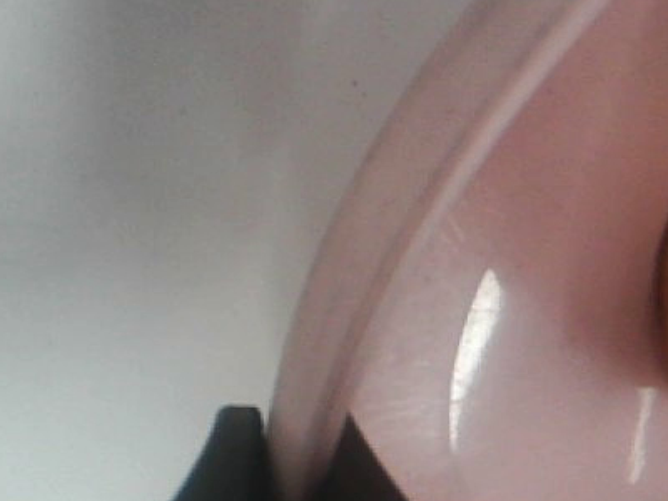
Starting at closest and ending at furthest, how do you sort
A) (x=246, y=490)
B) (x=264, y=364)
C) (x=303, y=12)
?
(x=246, y=490) < (x=303, y=12) < (x=264, y=364)

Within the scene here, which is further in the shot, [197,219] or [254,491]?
[197,219]

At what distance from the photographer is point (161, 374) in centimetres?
17.4

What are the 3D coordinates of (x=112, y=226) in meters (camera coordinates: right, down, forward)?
(-0.043, -0.005, 0.159)

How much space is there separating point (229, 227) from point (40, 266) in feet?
0.126

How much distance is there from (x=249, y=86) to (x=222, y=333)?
53mm

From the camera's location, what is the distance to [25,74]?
142 millimetres

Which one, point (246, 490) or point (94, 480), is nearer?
point (246, 490)

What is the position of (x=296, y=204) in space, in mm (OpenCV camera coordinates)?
(-8, -10, 177)

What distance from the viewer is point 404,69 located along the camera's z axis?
0.585 feet

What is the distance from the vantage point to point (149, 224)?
0.162m

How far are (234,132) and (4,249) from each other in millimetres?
49

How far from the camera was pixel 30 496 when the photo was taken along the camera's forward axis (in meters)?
0.169

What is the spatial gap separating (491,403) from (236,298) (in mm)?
66

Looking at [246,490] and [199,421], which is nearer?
[246,490]

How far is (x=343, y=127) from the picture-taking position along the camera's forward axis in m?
0.176

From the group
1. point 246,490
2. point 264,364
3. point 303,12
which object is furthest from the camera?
point 264,364

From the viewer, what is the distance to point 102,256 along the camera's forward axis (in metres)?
0.160

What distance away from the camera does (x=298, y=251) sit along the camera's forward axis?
0.592 ft

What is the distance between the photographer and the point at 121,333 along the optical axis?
0.547 ft

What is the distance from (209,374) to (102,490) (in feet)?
0.109

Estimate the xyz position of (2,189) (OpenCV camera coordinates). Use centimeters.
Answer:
(-6.0, -1.1, 14.7)

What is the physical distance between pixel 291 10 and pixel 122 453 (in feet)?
0.322
